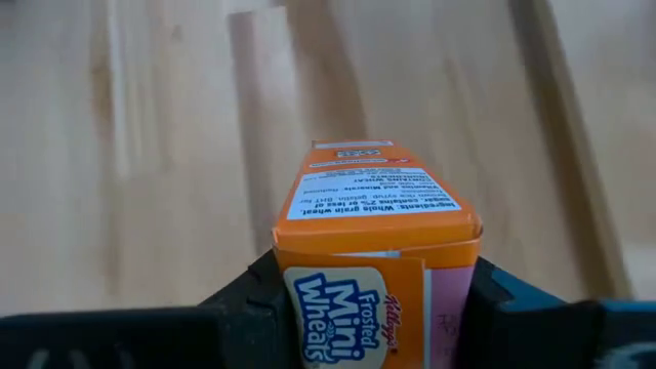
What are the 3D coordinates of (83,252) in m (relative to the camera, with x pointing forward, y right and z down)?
(0.221, -0.168, 0.045)

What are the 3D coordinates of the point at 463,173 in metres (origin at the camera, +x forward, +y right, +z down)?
(0.229, 0.090, -0.008)

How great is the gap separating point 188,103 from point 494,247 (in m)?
0.23

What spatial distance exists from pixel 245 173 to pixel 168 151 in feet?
0.19

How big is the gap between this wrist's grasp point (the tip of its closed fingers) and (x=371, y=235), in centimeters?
5.0

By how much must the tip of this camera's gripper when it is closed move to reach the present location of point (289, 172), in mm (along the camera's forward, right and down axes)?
(120, -40, -27)

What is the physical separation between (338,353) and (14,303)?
26.0 cm

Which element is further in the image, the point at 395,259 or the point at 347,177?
the point at 347,177

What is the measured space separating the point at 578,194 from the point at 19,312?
0.38 m

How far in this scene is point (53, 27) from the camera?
0.24 meters

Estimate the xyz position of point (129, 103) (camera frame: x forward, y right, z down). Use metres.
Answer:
(0.236, -0.146, -0.059)

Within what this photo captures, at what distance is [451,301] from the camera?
6.5 centimetres

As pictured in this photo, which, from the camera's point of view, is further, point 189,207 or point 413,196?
point 189,207

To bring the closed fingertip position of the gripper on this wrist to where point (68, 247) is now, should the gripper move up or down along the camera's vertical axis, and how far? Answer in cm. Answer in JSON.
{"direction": "down", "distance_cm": 2.3}

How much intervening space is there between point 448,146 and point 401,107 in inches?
1.69

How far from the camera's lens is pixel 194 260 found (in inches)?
8.67

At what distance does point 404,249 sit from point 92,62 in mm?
280

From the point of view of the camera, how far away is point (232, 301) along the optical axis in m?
0.06

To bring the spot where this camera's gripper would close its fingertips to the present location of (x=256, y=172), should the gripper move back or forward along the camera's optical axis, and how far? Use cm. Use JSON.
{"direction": "forward", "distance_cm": 12.0}

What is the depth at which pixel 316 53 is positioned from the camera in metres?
0.24

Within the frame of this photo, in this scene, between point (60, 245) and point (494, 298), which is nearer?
point (494, 298)

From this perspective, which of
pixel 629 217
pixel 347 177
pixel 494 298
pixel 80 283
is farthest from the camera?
pixel 80 283

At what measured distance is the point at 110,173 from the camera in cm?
22.9

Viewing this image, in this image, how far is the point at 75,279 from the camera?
21.8cm

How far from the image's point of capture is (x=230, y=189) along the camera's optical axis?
22.7cm

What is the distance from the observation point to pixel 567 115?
0.654 feet

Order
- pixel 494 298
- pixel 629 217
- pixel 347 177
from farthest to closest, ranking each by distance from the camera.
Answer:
pixel 629 217, pixel 347 177, pixel 494 298
